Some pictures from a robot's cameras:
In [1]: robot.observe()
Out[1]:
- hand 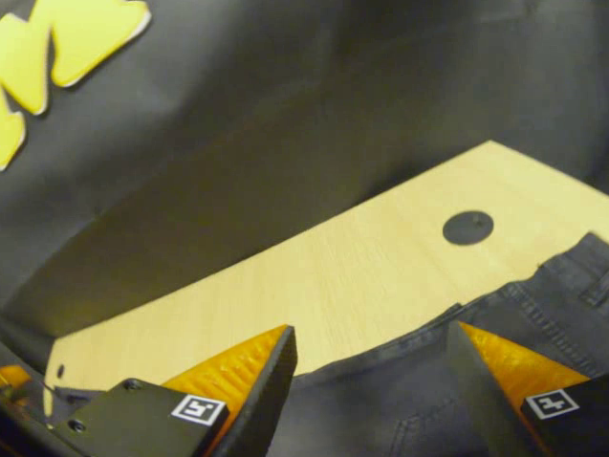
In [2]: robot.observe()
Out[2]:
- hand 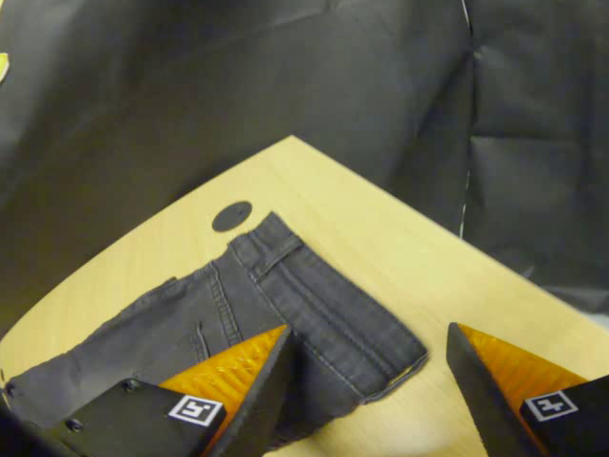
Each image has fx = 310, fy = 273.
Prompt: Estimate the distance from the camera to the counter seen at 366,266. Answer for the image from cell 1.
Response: Around 302 millimeters

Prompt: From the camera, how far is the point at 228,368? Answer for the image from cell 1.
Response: Around 110 millimeters

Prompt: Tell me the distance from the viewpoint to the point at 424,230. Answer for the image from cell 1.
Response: Around 298 millimeters

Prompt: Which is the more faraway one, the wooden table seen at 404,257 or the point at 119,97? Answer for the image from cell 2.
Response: The point at 119,97

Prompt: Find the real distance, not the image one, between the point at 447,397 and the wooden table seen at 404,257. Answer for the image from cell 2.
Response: Around 103 millimeters

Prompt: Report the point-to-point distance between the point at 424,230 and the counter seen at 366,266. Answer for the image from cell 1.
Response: Around 73 millimeters

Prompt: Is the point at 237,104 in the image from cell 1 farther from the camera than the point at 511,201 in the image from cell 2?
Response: No

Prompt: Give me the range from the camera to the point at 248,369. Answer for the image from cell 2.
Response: Around 114 millimeters

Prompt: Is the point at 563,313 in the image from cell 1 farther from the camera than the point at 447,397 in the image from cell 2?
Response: Yes

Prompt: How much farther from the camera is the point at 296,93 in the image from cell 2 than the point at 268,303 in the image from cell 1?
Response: 100 millimeters

